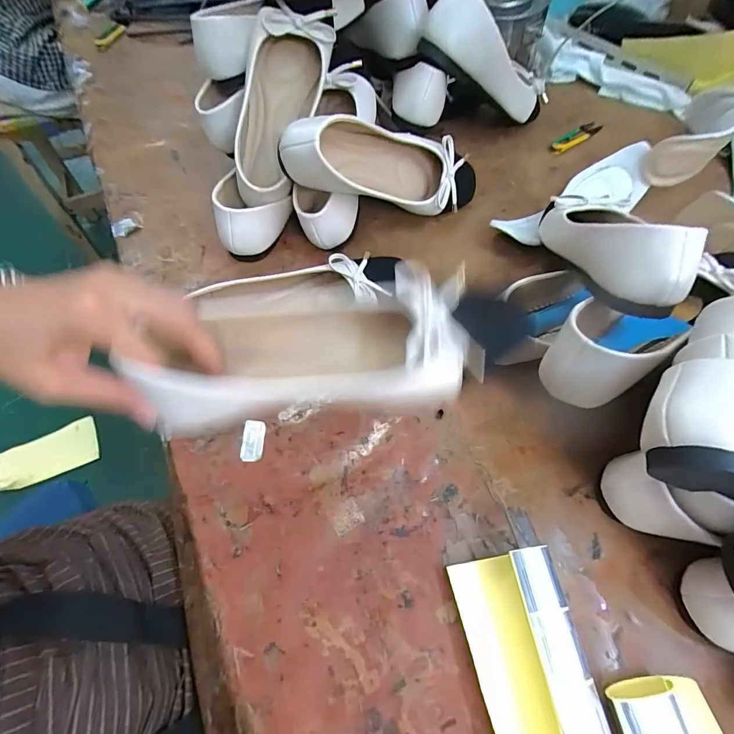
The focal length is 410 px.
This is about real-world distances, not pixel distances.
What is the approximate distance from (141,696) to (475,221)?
57.5 cm

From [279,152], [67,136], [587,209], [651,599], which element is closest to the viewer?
[651,599]

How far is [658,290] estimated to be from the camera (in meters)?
0.306

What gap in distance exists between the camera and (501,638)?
0.308 metres

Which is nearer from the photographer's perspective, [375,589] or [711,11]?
[375,589]

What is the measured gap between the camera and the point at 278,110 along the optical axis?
0.508m

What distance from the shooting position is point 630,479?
316 millimetres

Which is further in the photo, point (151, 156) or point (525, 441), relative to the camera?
point (151, 156)

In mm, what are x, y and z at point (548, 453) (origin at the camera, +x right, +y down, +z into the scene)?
(168, 81, 376)

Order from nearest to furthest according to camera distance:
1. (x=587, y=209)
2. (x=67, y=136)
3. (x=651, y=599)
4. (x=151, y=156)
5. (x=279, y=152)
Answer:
(x=651, y=599) → (x=279, y=152) → (x=587, y=209) → (x=151, y=156) → (x=67, y=136)

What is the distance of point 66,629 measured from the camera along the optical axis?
29.5 cm

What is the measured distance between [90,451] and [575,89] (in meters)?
1.334

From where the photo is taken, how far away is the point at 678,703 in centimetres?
26.3

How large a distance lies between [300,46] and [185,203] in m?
0.234

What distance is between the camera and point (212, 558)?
1.095 ft

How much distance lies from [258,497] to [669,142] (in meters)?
0.598

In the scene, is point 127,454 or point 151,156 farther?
point 127,454

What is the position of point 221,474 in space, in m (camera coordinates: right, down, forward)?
(-0.133, 0.098, 0.368)

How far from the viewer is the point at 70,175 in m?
1.398

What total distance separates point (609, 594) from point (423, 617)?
0.487ft

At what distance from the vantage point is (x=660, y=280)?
0.990 ft

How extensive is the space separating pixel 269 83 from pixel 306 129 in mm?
160

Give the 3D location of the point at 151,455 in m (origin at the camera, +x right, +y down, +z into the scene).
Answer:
(-0.591, 0.243, 1.107)
